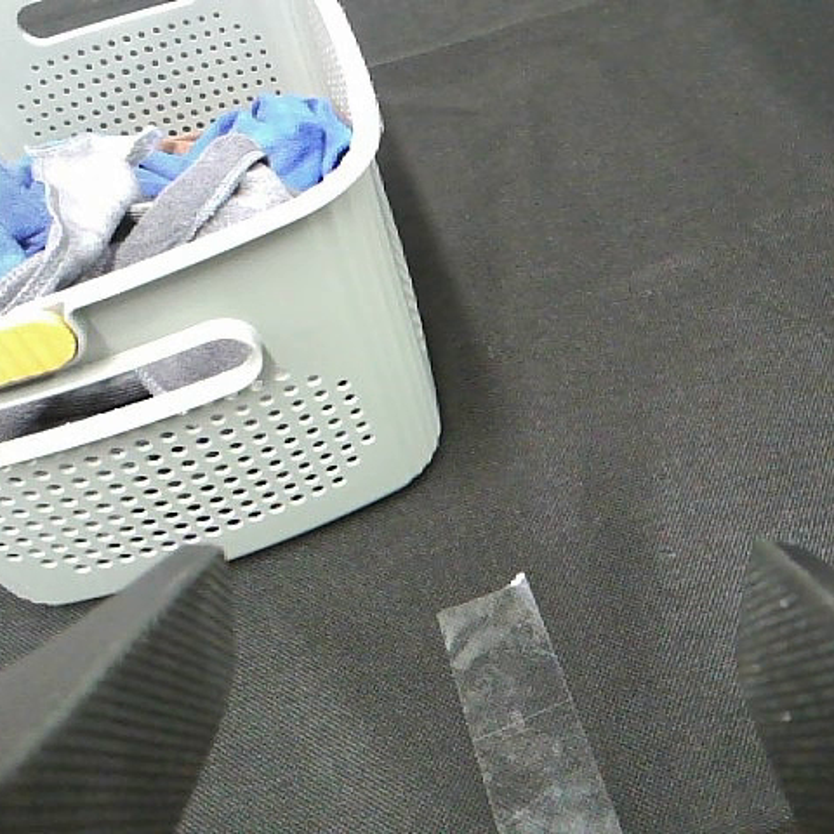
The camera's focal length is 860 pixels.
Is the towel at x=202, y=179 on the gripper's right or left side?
Left

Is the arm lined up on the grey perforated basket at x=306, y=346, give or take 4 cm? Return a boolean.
False

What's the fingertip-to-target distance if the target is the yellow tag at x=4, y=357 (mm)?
226 mm

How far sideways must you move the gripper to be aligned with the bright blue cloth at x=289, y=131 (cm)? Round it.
Left 11 cm

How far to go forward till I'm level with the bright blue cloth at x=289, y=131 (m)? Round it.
0.43 m

